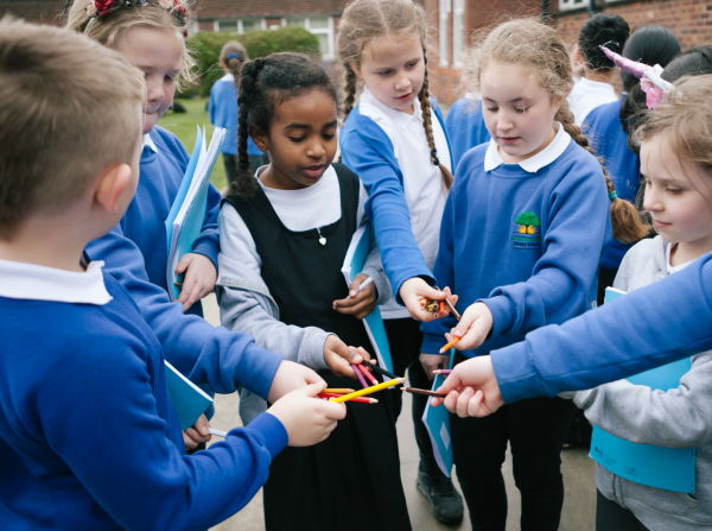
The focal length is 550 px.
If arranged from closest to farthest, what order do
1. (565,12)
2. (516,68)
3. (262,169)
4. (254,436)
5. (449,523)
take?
(254,436) < (516,68) < (262,169) < (449,523) < (565,12)

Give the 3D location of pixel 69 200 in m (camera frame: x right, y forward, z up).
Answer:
(-0.49, 0.93, 0.11)

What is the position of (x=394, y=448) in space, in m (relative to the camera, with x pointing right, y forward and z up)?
(0.14, 1.95, -0.65)

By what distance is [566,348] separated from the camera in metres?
1.37

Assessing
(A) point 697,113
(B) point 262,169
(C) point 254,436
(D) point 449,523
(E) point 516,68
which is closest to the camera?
(C) point 254,436

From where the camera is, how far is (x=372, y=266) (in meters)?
2.09

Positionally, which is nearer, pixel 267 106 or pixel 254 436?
pixel 254 436

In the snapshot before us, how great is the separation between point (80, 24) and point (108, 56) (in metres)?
1.08

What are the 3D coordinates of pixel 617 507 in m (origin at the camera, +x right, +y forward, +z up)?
(0.77, 1.61, -0.71)

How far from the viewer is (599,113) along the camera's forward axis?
3354 mm

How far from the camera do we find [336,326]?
1928mm

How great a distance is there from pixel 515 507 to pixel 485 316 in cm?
151

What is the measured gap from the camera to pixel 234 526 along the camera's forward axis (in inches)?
106

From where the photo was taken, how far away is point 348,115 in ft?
8.17

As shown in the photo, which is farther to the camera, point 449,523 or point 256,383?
point 449,523

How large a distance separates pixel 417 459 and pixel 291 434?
1974 mm

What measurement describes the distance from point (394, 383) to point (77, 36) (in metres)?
1.07

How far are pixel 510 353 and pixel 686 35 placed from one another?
8.09 metres

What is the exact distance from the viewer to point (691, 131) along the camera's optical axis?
1.45 metres

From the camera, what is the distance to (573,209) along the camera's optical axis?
1765 millimetres

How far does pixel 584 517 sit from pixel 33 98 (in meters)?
2.78

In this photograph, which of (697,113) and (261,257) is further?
(261,257)

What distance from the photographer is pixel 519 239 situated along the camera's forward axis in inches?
74.1
